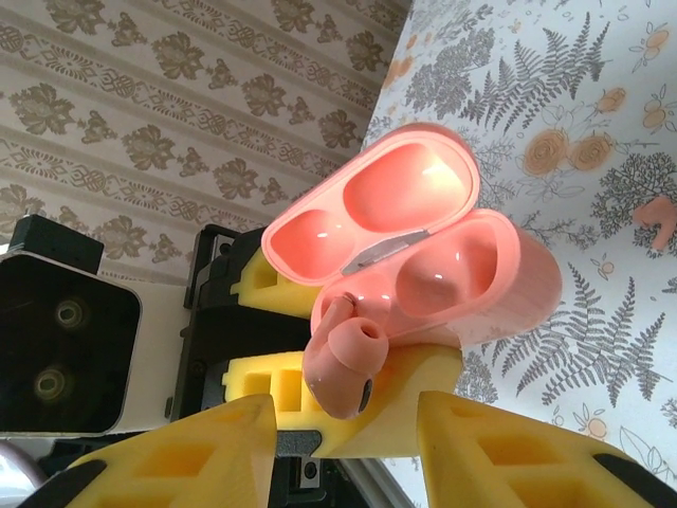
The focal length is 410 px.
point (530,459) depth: 6.9 cm
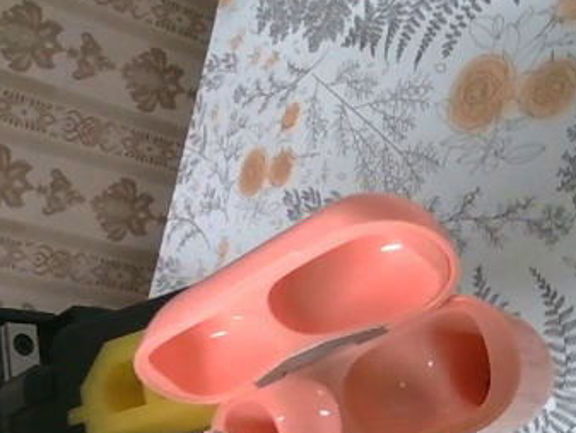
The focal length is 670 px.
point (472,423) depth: 9.8 cm
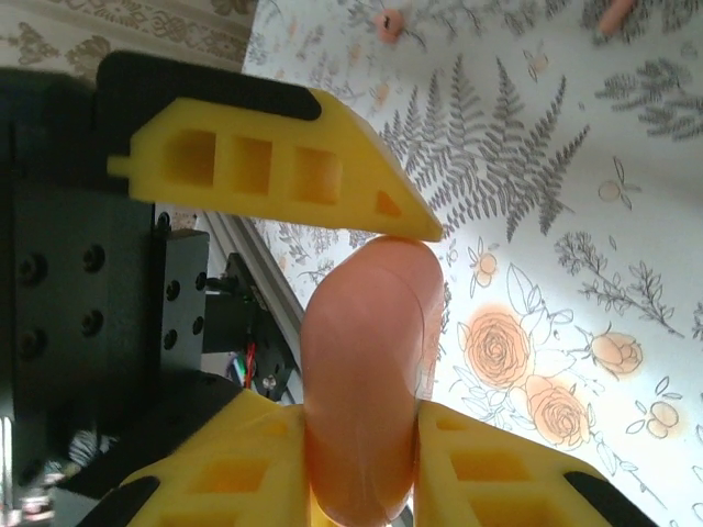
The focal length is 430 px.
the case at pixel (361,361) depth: 6.9 cm
